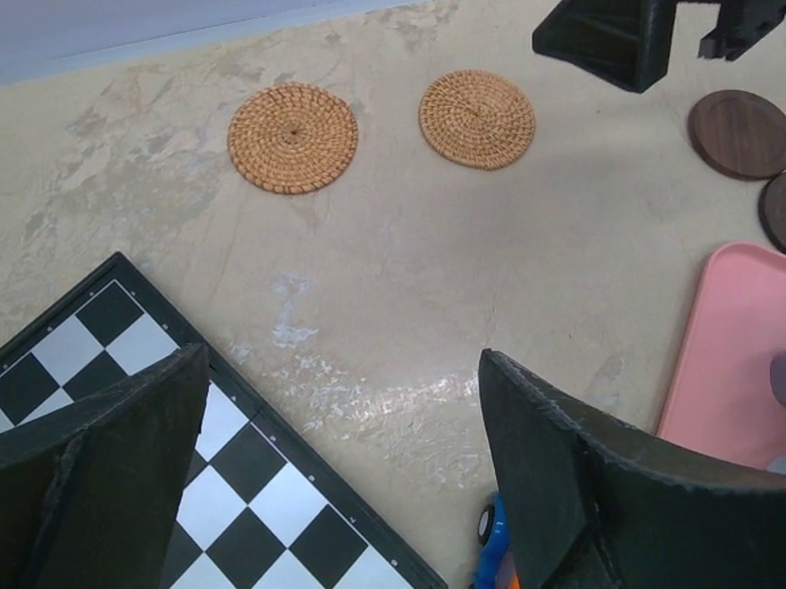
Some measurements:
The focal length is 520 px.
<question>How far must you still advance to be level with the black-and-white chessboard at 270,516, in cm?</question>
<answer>Looks like 2.0 centimeters.</answer>
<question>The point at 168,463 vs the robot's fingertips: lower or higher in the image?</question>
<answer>In the image, the point at 168,463 appears lower than the robot's fingertips.</answer>
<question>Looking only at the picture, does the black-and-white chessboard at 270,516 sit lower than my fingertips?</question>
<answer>Yes.</answer>
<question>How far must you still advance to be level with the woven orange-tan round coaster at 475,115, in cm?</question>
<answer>Looks like 31.4 centimeters.</answer>
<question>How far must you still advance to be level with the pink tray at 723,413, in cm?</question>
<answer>Looks like 8.7 centimeters.</answer>
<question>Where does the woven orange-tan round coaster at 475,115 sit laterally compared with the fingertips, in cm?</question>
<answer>About 10.0 centimeters right.</answer>
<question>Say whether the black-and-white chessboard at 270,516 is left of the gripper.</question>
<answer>Yes</answer>
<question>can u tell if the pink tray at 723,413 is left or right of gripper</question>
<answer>Confirmed: right.</answer>
